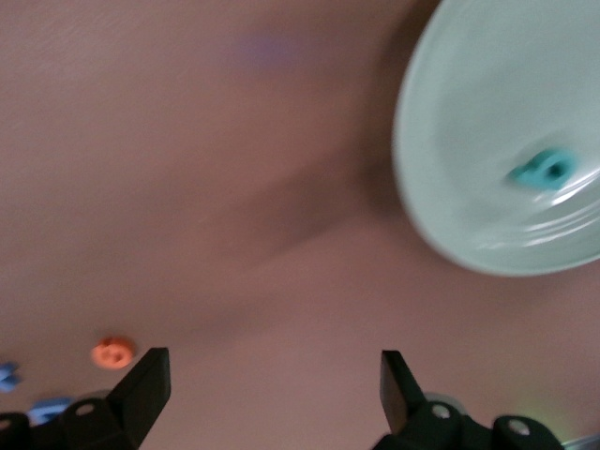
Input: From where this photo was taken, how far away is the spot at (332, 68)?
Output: It's 7.3 inches away.
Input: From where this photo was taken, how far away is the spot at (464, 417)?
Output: It's 4.1 inches away.
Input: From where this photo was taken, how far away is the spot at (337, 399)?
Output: It's 12.8 inches away.
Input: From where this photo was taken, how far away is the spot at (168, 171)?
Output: It's 8.1 inches away.
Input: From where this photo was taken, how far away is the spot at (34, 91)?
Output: It's 7.1 inches away.
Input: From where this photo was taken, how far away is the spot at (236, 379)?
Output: It's 11.8 inches away.
